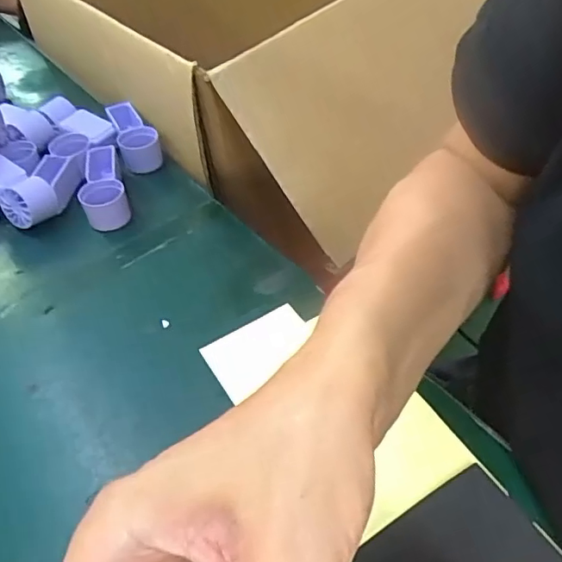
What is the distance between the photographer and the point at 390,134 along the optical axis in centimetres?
59.2

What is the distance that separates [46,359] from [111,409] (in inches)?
2.85

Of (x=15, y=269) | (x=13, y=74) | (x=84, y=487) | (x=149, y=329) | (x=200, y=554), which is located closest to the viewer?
(x=200, y=554)

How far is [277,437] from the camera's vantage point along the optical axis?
6.60 inches

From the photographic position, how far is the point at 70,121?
23.20 inches

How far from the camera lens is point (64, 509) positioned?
1.086 ft

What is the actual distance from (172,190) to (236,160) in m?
0.08

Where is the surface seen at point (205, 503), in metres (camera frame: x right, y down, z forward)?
(-0.023, 0.067, 0.165)

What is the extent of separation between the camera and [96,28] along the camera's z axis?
0.60m

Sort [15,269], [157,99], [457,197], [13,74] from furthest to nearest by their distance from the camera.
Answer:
[13,74] → [157,99] → [15,269] → [457,197]

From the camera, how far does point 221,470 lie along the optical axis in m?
0.17

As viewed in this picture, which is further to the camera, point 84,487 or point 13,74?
point 13,74

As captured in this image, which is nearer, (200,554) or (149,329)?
(200,554)

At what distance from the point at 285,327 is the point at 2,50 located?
723 millimetres

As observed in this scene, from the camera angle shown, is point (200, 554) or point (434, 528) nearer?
point (200, 554)

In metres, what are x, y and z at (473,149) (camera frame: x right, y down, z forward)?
(0.117, -0.080, 0.333)

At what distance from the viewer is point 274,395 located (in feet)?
0.60

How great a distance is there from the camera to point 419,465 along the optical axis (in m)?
0.34

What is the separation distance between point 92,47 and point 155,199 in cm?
24.3

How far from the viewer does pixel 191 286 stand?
0.45 meters

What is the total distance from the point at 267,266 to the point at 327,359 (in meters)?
0.27

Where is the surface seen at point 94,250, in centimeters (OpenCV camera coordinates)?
(-16.8, -2.7, 49.0)

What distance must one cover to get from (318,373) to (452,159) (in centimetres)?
21.2
